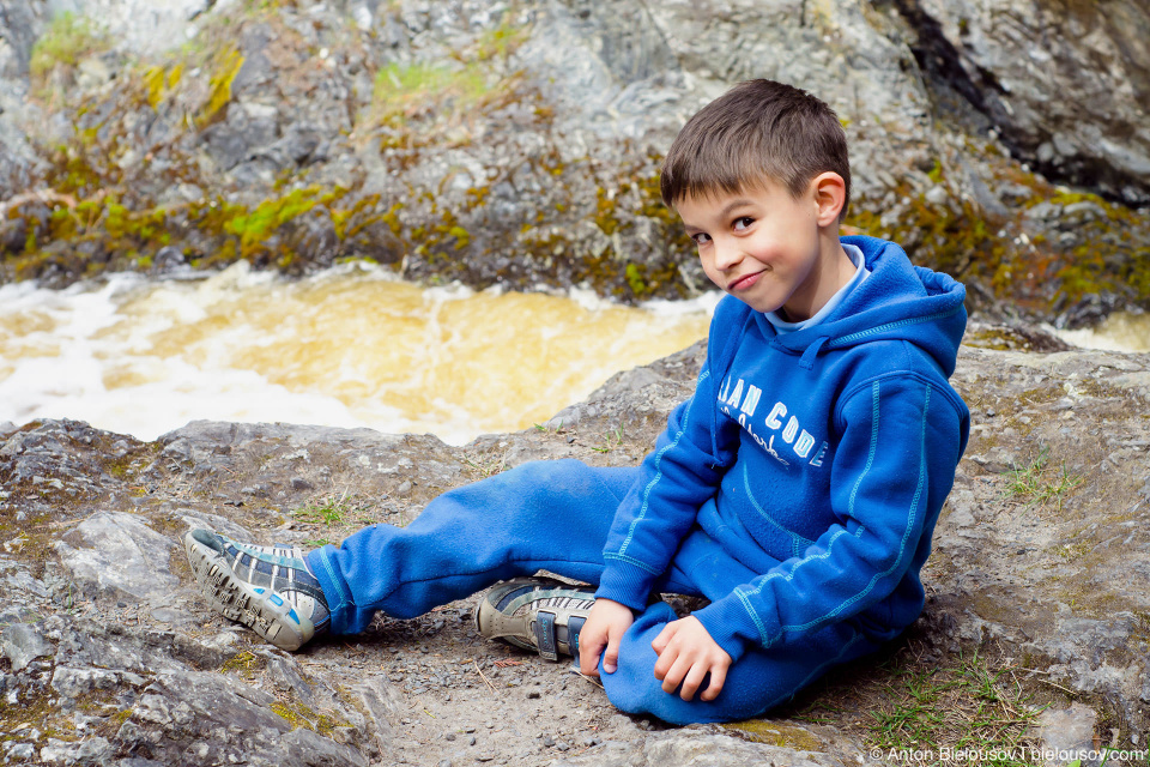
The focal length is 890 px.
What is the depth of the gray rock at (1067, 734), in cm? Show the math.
Endpoints: (1073, 702), (1072, 761)
Physical size ≈ 13.8 cm
Apparent size = sqrt((1073 - 1072)^2 + (761 - 702)^2) = 59 px
Depth = focal length * physical size / apparent size = 890 * 13.8 / 59 = 208.2 cm
